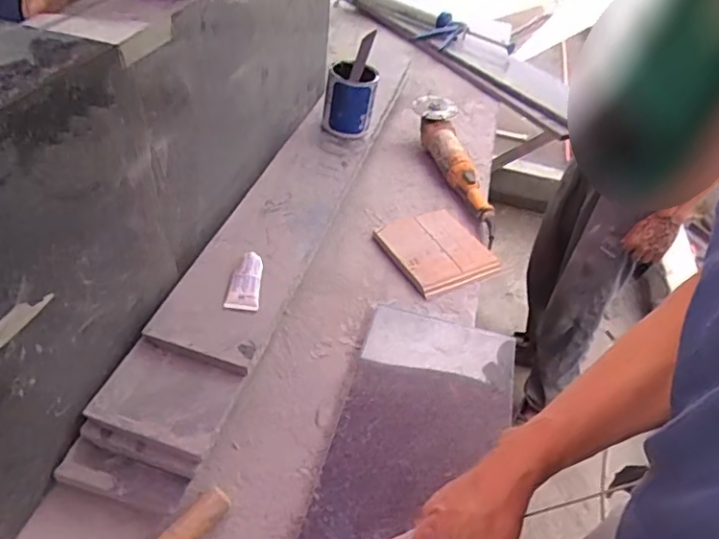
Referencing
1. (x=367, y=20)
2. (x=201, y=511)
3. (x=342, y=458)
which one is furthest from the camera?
(x=367, y=20)

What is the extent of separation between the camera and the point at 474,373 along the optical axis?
0.783 meters

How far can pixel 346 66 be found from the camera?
1.114 meters

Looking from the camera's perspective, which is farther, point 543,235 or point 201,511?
point 543,235

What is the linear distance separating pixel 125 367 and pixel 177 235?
19.8 cm

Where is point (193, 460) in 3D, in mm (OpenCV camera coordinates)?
(-188, 217, 610)

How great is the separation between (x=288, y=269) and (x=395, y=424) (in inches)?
11.03

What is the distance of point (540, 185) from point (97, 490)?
2432mm

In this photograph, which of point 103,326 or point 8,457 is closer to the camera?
point 8,457

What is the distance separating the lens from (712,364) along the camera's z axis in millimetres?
289

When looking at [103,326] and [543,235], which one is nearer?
[103,326]

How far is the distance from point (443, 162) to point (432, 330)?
476 mm

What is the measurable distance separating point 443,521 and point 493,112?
4.120 ft

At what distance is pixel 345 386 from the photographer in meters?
0.770

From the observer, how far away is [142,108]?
605mm

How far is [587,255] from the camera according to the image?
1.284 metres

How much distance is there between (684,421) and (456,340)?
1.650 ft

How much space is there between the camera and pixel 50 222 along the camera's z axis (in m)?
0.505

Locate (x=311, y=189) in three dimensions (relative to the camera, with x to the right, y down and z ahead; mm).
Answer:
(-88, -147, 987)

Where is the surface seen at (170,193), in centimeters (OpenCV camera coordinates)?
(-25.2, -10.2, 71.7)

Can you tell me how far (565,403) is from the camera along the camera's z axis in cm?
46.5

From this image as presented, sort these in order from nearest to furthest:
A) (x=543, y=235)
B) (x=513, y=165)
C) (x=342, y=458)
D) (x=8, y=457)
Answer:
(x=8, y=457), (x=342, y=458), (x=543, y=235), (x=513, y=165)

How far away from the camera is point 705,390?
0.298m
